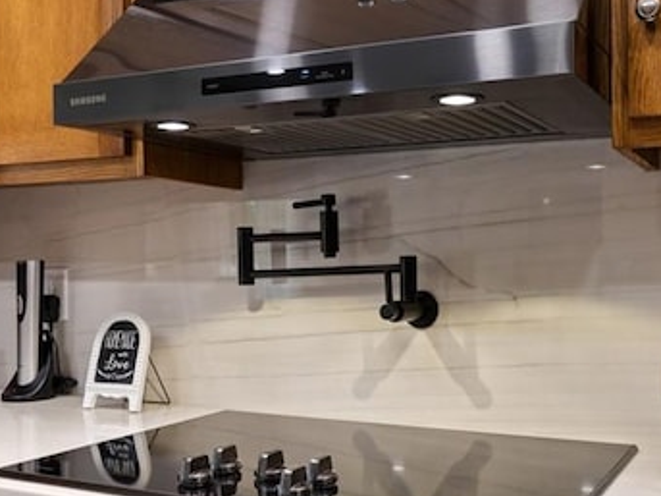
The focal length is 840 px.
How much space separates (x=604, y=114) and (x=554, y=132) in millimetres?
154

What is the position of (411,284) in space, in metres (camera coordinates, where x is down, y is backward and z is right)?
(0.06, -1.42, 0.14)

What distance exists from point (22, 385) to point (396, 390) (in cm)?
81

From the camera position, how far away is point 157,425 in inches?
59.6

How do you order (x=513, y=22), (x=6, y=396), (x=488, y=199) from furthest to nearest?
(x=6, y=396) → (x=488, y=199) → (x=513, y=22)

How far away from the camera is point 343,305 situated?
61.3 inches

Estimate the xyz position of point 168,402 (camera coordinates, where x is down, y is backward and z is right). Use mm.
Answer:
(318, -1738, -331)

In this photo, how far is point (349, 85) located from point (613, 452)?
0.66m

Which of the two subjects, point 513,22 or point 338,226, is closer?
point 513,22

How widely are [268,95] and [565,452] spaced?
671 millimetres

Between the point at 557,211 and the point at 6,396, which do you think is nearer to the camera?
the point at 557,211

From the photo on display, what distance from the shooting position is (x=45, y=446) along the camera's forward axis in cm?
134

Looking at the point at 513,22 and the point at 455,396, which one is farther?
the point at 455,396

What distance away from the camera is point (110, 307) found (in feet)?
5.97

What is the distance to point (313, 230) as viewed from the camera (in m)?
1.59

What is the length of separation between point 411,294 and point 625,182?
392 mm

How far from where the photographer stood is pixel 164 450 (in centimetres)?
130

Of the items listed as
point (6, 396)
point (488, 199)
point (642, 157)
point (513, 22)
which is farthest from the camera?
point (6, 396)

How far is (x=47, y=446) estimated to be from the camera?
1.34m

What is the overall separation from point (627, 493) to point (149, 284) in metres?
1.09

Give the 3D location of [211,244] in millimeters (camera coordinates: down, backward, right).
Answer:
(-7, -1706, -239)

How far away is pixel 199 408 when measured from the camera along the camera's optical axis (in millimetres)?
1683

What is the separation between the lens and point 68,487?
3.55ft
